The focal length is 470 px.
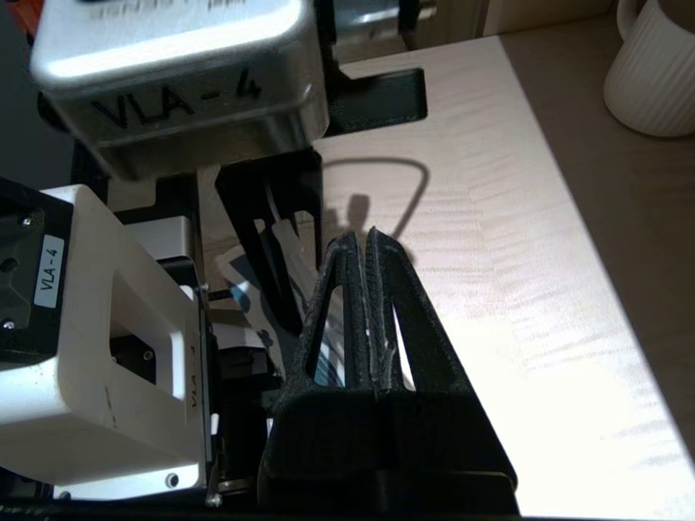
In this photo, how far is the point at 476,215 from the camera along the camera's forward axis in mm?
384

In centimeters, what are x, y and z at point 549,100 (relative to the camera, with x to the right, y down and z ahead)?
(18.0, -14.4, 42.9)

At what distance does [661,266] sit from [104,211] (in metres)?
0.393

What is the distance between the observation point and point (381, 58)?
47.4 centimetres

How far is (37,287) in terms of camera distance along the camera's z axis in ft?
0.728

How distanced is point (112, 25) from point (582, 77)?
1.468 ft

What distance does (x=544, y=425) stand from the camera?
0.310 metres

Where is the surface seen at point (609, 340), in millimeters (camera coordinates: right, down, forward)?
(180, 55, 332)

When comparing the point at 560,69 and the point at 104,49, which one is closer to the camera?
the point at 104,49

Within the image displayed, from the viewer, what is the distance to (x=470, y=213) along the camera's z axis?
1.263ft

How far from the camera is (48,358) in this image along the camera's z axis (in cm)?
21.5

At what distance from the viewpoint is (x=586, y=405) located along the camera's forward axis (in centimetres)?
31.4

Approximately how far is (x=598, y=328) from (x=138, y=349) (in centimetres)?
40.7

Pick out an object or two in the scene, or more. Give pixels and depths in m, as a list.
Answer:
- ribbed white mug [675, 71]: 0.354 m

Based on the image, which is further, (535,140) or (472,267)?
(535,140)

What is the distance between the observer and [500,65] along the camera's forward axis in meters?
0.454

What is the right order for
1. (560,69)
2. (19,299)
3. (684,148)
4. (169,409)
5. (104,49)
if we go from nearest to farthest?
(104,49), (19,299), (169,409), (684,148), (560,69)

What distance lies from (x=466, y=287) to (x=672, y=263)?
0.491 ft
